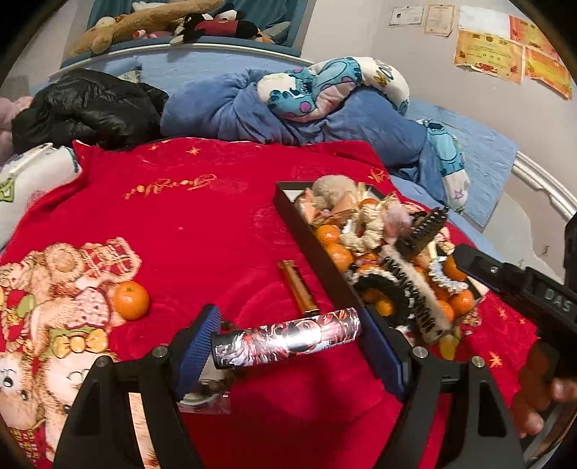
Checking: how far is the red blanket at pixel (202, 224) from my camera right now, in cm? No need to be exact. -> 29
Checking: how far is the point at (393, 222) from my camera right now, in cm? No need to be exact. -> 27
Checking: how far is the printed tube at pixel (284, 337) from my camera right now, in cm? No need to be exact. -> 10
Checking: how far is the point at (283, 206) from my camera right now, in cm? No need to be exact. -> 33
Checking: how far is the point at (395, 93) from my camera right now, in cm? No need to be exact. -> 57
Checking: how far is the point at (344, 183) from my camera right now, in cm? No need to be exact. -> 33
